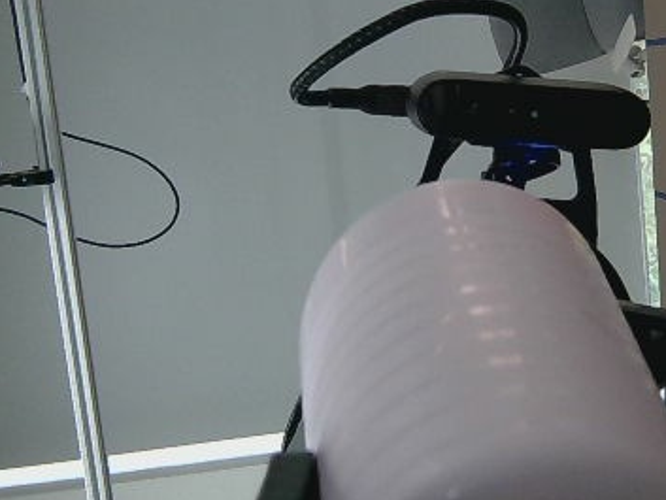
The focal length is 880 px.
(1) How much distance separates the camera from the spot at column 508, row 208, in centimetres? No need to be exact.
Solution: 17 cm.
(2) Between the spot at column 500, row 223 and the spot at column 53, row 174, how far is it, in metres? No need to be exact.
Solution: 1.19 m.
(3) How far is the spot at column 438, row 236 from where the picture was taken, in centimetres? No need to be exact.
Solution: 17 cm.
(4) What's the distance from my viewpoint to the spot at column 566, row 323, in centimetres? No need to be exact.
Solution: 14 cm.
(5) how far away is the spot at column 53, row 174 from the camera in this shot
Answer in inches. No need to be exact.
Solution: 50 in.
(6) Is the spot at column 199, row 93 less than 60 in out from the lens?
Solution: No.
